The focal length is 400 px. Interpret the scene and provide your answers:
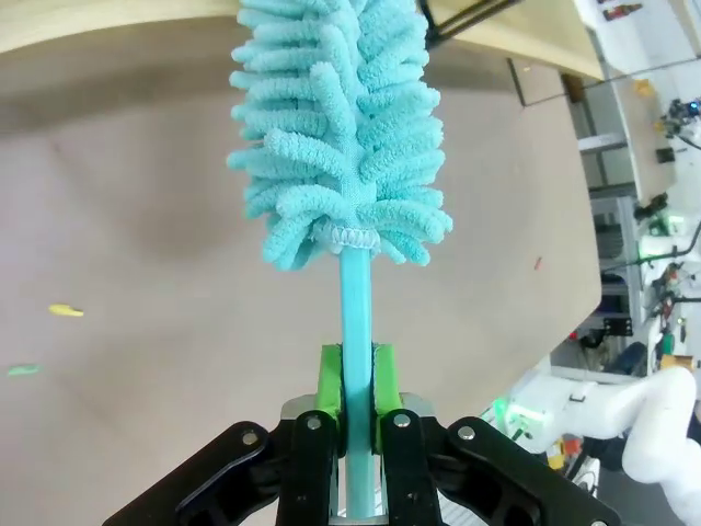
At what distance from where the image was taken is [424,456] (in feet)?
0.32

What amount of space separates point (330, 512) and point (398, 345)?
0.36 metres

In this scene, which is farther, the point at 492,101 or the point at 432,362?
the point at 492,101

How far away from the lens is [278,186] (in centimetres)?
13.0

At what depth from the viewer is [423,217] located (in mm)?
126

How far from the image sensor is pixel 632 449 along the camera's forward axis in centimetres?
54.5

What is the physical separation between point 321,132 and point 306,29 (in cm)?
4.0

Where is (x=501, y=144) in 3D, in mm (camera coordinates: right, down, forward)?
(231, -192, 560)

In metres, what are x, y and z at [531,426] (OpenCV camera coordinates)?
(0.385, 0.334, 0.739)

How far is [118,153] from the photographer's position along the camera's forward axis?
0.28 meters

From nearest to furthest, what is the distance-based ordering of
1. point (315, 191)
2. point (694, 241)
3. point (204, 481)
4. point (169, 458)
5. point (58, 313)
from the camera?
point (204, 481), point (315, 191), point (58, 313), point (169, 458), point (694, 241)

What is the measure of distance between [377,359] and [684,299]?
2528 millimetres

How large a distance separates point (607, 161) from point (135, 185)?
3.32 m

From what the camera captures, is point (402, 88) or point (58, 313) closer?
point (402, 88)

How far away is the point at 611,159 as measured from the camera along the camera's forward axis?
2.58 meters

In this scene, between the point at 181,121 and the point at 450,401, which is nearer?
the point at 181,121

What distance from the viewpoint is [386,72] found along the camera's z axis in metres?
0.12

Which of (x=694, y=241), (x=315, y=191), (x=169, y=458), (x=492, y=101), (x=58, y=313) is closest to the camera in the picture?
(x=315, y=191)

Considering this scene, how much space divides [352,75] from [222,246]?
247 millimetres

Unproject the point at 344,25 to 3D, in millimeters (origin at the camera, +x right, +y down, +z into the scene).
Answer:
(-2, -81, 115)

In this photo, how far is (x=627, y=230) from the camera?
4.852ft

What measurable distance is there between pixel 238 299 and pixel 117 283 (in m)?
0.11

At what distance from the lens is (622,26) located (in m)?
1.68
